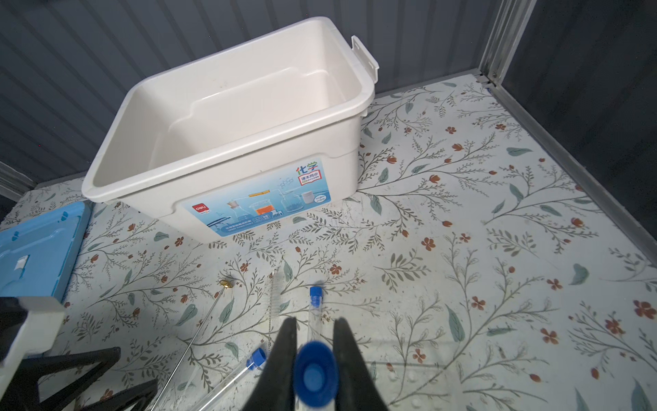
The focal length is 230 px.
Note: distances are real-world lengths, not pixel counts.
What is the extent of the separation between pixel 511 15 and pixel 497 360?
53.8 cm

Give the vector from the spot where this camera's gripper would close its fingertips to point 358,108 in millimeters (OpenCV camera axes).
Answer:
(41, -133, 125)

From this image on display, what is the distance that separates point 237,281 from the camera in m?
0.338

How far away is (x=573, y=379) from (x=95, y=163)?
0.528 meters

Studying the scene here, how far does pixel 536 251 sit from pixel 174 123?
0.561m

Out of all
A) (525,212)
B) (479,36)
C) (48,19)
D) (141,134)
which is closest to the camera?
(525,212)

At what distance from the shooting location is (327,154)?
10.80 inches

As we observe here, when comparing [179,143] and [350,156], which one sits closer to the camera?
[350,156]

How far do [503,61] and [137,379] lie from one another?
0.803m

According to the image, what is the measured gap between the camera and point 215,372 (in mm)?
279

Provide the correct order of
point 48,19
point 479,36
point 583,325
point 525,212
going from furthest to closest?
point 479,36 → point 48,19 → point 525,212 → point 583,325

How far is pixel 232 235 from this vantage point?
0.383 meters

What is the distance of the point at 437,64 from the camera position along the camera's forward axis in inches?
19.60

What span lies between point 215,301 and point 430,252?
301mm

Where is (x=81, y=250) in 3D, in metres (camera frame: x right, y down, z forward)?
(-0.448, 0.090, 0.438)

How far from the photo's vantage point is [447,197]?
0.335 metres

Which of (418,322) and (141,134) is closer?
(418,322)

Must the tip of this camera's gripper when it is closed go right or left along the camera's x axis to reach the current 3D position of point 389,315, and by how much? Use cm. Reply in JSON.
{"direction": "right", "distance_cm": 8.7}

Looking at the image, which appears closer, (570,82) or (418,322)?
(418,322)

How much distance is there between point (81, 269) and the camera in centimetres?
41.2

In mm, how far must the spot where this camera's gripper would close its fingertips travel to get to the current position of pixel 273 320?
230

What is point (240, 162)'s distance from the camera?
248mm

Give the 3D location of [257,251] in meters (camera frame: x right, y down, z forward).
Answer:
(-0.092, 0.074, 0.357)

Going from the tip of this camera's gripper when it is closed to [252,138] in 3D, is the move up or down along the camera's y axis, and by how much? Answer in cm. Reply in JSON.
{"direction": "up", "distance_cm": 10.7}

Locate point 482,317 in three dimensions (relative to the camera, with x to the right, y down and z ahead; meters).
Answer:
(0.181, 0.120, 0.251)

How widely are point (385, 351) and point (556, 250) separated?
230 millimetres

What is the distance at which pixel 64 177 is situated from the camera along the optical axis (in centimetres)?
63.3
